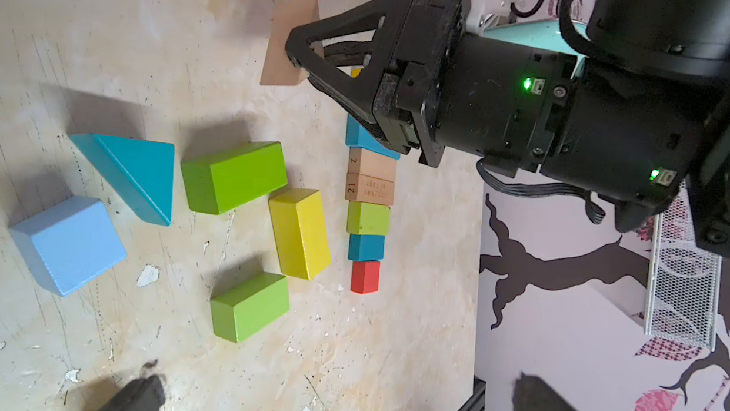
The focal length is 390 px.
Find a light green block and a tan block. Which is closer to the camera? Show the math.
Light green block: pixel (257, 301), depth ~ 26.6 cm
Tan block: pixel (370, 164), depth ~ 39.8 cm
Comparison: 26.6 < 39.8
Answer: light green block
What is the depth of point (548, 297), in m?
0.76
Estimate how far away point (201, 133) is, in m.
0.26
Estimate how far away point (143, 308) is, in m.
0.23
